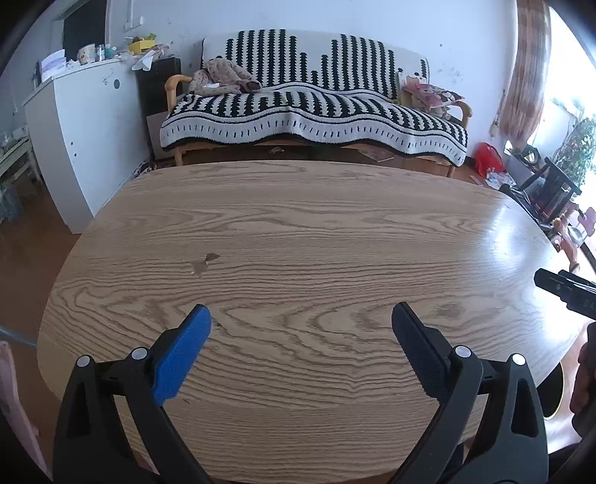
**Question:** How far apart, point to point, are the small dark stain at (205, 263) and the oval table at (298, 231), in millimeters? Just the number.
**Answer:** 138

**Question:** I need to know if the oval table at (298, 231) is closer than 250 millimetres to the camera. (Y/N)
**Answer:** N

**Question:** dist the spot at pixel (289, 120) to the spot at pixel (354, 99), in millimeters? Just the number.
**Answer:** 388

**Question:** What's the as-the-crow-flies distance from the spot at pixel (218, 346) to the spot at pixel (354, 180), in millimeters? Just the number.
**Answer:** 385

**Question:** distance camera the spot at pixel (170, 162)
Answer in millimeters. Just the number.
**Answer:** 1417

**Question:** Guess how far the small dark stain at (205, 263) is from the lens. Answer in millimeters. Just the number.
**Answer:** 281

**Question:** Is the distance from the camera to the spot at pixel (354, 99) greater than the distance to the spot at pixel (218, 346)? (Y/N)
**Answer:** Y

